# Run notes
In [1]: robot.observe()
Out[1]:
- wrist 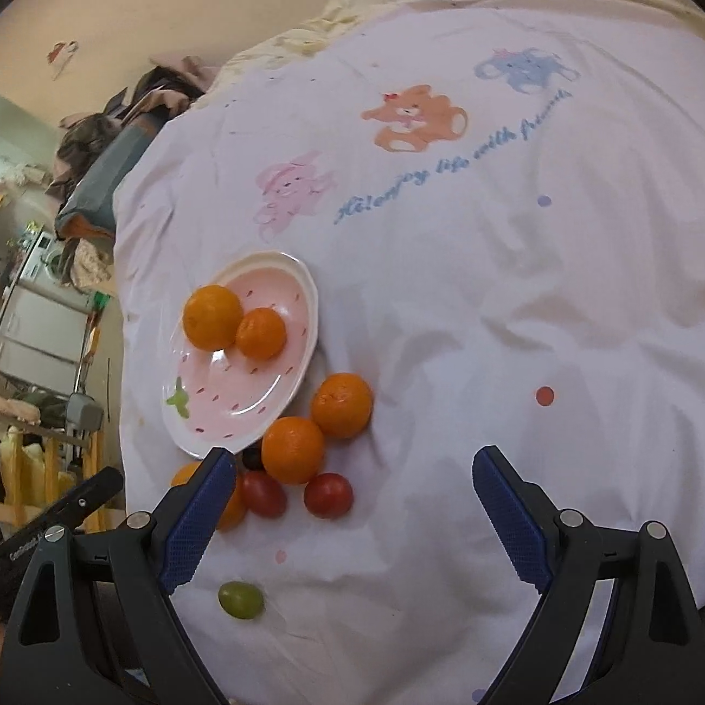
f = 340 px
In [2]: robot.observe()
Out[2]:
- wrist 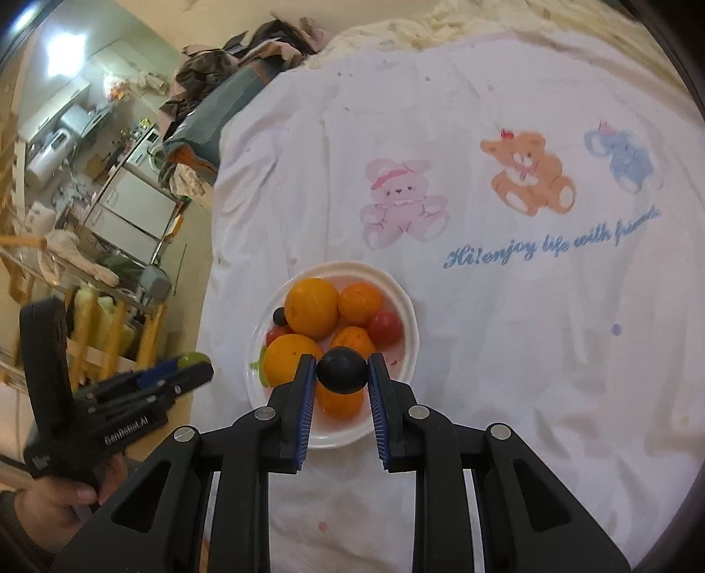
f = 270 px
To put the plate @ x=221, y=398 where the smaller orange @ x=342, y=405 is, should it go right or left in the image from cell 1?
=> Right
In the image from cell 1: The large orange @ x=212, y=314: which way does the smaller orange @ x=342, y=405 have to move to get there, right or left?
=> Left
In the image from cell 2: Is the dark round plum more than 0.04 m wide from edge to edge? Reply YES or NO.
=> NO
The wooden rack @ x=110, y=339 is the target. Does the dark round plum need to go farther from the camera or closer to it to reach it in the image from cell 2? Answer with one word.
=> Farther
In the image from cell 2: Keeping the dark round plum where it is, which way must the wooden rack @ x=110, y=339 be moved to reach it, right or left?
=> Right
